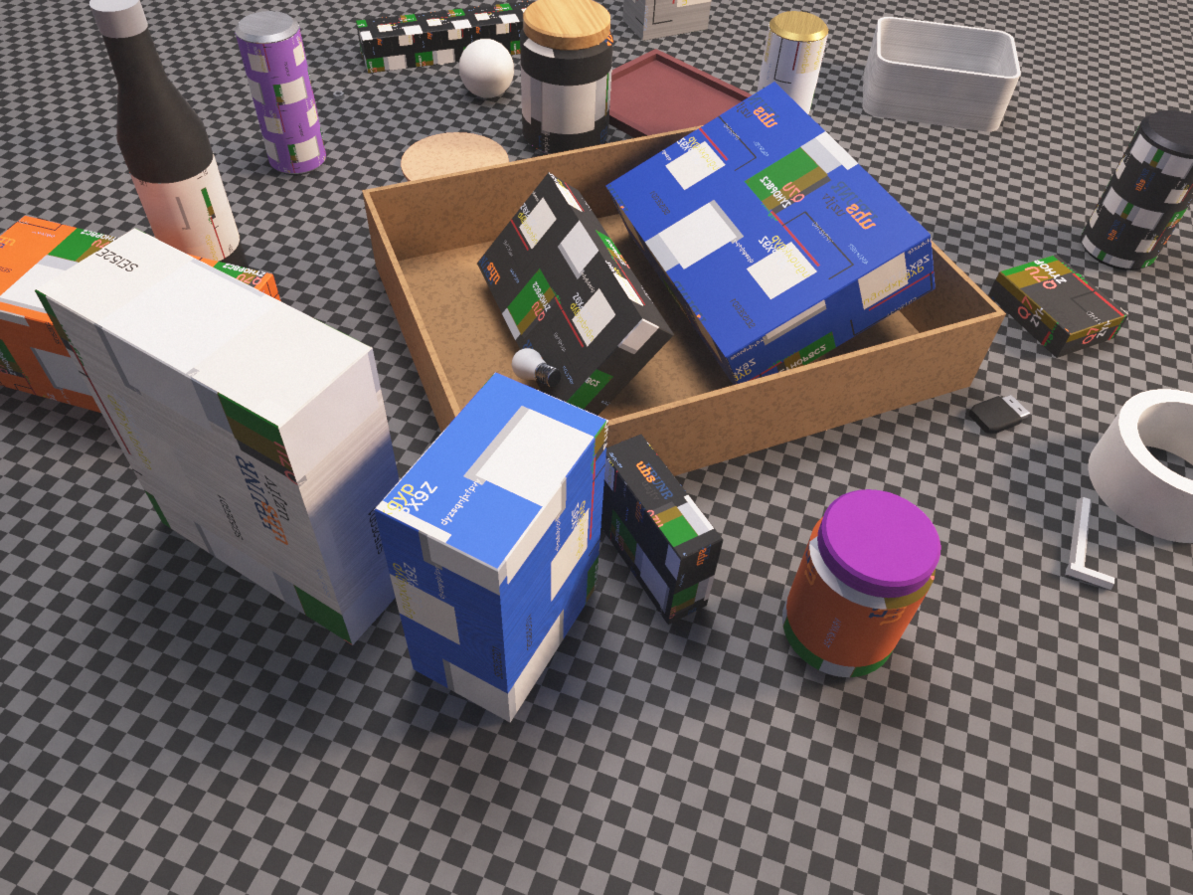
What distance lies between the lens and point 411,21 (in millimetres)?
1000

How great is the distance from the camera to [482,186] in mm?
768

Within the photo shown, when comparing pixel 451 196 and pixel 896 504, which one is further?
pixel 451 196

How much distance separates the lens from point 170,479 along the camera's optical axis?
539mm

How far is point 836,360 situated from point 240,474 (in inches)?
15.23

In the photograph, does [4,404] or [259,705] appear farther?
[4,404]

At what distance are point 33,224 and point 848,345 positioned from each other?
2.047ft

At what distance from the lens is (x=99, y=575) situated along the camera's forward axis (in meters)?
0.583

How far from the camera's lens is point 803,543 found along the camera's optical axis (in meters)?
0.619

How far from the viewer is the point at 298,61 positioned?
79.8 centimetres

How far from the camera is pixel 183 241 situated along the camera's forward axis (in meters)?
0.700

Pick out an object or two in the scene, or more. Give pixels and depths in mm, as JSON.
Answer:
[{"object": "bottle", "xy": [165, 143], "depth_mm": 643}, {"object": "ball", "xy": [486, 68], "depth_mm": 932}]

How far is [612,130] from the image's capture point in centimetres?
94.3

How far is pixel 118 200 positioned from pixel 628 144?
1.527 feet

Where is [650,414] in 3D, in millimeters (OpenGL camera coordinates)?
(35, 21, -589)

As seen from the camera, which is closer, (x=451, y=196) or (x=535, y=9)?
(x=451, y=196)

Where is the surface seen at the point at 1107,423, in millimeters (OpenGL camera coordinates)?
(390, 19, -702)

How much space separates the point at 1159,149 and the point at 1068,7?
1.822 feet
